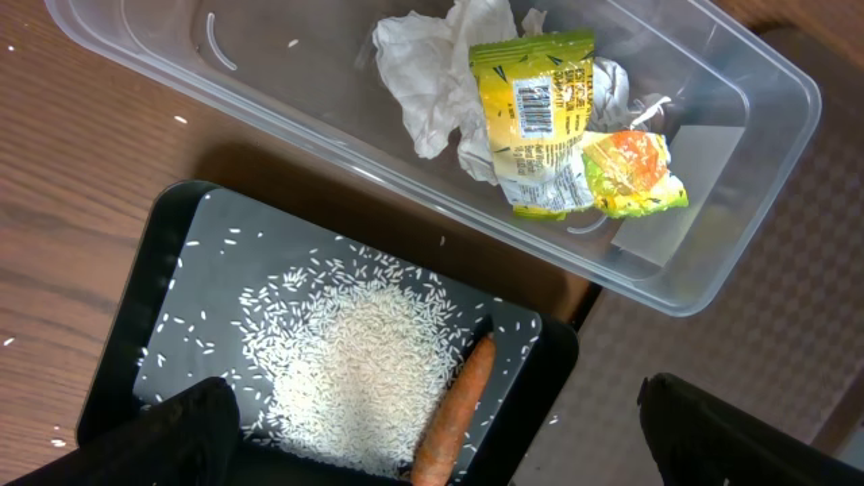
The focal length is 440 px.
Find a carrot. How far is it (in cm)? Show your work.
Pixel: (442, 443)
Edges: (440, 405), (471, 418)
Size in the image = sqrt((471 - 440)**2 + (418 - 405)**2) = 34 px
Actual size ~ 2.4 cm
Depth = focal length * actual size / size in the image = 440 * 2.4 / 34 = 31.1 cm
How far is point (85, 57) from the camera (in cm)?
24.1
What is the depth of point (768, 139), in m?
0.23
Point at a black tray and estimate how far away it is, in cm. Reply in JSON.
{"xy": [199, 208], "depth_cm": 26.6}
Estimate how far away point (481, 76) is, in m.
0.21
